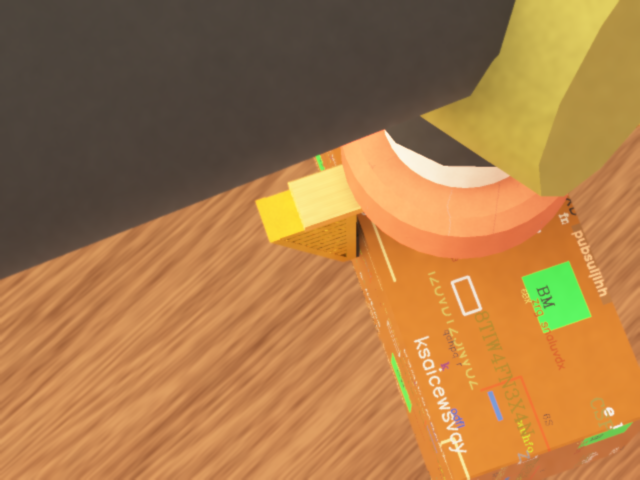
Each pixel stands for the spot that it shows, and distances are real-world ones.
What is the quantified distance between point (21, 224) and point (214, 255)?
1.591 meters

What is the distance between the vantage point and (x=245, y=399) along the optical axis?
1.762 meters

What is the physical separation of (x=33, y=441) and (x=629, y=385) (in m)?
1.254

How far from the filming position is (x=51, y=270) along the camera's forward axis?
6.039ft

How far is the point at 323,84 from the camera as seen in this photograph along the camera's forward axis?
0.310 metres

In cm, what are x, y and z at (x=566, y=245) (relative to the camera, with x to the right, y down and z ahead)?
(8.3, 0.2, 57.3)

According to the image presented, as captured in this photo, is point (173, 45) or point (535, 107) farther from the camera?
point (535, 107)

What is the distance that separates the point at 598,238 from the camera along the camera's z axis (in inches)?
73.19

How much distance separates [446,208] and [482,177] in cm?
1.6

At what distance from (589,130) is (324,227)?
0.564ft

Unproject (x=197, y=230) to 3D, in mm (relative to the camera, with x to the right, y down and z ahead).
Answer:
(-134, -10, 1866)

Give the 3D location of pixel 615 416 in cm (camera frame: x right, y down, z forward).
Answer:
(9.7, 5.8, 55.6)

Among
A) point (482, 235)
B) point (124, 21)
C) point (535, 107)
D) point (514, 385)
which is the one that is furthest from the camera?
point (514, 385)

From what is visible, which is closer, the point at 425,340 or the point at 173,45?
the point at 173,45

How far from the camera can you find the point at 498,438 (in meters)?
0.554

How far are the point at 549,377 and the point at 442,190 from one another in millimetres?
92

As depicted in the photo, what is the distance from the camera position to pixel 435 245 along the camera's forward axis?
0.515 metres

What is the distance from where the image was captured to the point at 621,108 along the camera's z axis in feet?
1.310

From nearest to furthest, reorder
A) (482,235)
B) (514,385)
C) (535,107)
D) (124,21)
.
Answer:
(124,21)
(535,107)
(482,235)
(514,385)

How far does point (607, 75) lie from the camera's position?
372 millimetres

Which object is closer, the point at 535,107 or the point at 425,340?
the point at 535,107

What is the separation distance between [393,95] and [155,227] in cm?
154.7

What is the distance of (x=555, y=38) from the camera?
352 mm
